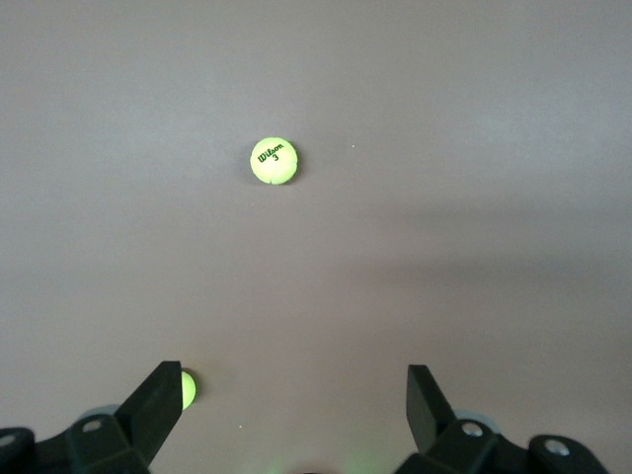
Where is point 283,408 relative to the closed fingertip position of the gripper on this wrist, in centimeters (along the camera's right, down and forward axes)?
(-5.3, 23.8, 52.0)

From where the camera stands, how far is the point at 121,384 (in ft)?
2.225

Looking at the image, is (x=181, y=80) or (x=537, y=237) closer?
(x=181, y=80)

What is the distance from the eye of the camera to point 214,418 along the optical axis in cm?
69.0

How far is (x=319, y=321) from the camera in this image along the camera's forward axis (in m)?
0.652

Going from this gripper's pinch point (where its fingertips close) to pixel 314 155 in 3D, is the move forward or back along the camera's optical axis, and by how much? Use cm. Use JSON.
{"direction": "forward", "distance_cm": 43.6}

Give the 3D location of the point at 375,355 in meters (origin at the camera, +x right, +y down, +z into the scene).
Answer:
(0.098, 0.197, 0.663)

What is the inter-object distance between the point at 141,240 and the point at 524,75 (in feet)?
2.151

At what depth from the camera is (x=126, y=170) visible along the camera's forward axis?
606mm

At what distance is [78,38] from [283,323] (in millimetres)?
544

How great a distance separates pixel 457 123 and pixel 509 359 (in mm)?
412

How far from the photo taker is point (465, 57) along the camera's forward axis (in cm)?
57.1

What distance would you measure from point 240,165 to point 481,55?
1.319ft

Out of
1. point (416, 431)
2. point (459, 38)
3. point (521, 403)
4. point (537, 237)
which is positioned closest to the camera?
point (416, 431)

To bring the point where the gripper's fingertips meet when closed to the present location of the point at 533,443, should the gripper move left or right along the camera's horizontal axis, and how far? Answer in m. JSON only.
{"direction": "right", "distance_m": 0.069}

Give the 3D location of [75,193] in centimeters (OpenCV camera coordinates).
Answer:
(-39.4, -7.8, 61.4)

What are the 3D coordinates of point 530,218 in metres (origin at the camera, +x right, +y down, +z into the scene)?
(0.343, -0.037, 0.616)

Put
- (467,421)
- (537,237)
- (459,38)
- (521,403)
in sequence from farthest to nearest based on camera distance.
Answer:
(521,403) > (537,237) > (459,38) > (467,421)

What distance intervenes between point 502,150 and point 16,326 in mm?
865

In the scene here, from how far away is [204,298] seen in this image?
0.646 m

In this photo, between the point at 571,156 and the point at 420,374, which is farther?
the point at 571,156

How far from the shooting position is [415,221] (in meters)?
0.618

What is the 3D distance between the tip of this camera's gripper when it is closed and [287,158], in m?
0.425

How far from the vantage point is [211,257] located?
632 mm

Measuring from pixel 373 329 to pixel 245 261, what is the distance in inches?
9.68

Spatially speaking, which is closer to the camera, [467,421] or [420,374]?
[467,421]

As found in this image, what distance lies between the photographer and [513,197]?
610 millimetres
